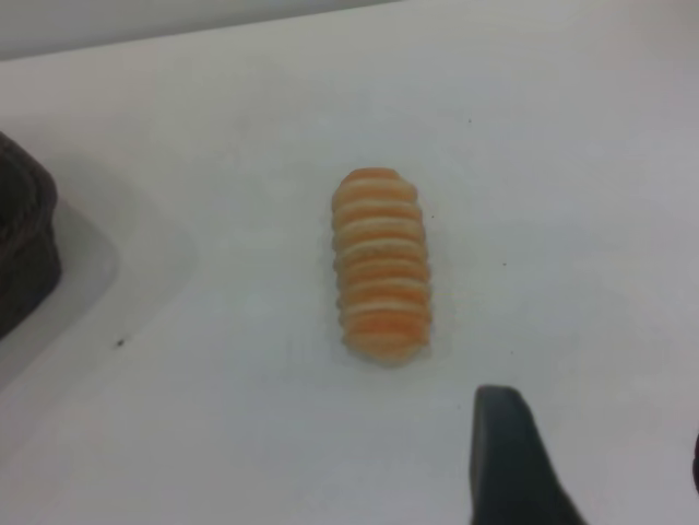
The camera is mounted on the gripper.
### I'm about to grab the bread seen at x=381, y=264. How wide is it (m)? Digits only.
0.063

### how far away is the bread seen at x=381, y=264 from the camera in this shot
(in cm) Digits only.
42.8

